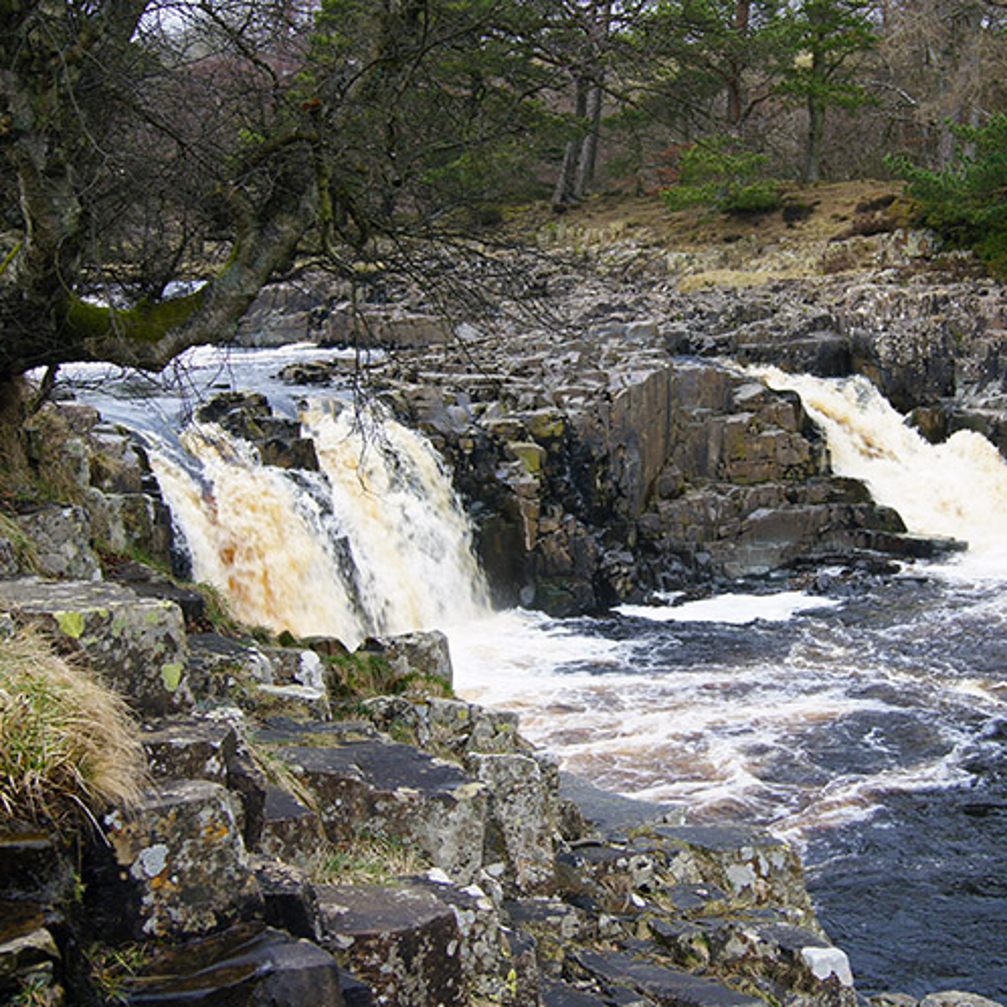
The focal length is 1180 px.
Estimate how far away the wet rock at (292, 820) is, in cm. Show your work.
Edges: (282, 786), (282, 861)
Actual span ≈ 26.2 cm
Apparent span = 861 - 786 = 75 px
Depth = focal length * actual span / apparent span = 1180 * 26.2 / 75 = 412.2 cm
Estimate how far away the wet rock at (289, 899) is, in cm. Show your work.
Edges: (254, 855), (315, 941)
Actual span ≈ 30.9 cm
Apparent span = sqrt((315 - 254)^2 + (941 - 855)^2) = 105 px
Depth = focal length * actual span / apparent span = 1180 * 30.9 / 105 = 347.3 cm
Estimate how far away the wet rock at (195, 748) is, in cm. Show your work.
Edges: (140, 740), (235, 748)
Actual span ≈ 29.9 cm
Apparent span = sqrt((235 - 140)^2 + (748 - 740)^2) = 95 px
Depth = focal length * actual span / apparent span = 1180 * 29.9 / 95 = 371.4 cm
